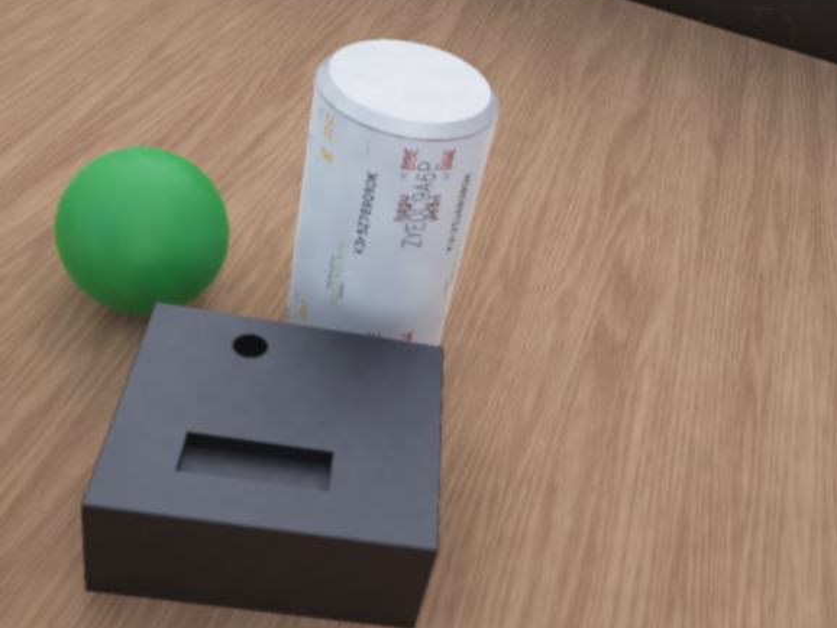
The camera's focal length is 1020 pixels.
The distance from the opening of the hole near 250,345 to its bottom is 9mm.
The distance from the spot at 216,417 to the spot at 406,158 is 106mm.
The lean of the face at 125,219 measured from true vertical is 42 deg.
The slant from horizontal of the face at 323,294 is 90 deg.
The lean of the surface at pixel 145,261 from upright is 16 deg.
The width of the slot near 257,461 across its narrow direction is 16mm.
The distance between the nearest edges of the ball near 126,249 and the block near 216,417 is 21mm.
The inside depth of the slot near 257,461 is 6mm.
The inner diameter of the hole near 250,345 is 12mm.
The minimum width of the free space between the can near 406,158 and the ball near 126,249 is 26mm.
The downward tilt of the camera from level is 40 deg.
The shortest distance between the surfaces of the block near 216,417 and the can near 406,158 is 16mm.
